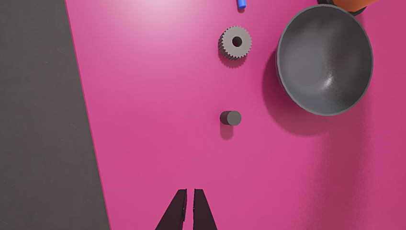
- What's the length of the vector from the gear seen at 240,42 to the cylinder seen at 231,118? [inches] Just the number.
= 4
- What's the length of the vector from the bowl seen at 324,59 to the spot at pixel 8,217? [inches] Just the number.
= 50
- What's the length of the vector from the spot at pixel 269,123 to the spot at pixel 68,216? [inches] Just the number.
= 41
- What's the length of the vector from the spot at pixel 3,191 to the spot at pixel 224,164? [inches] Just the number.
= 42
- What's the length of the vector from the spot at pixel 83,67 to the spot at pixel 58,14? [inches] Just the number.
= 36
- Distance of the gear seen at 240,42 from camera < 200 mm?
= no
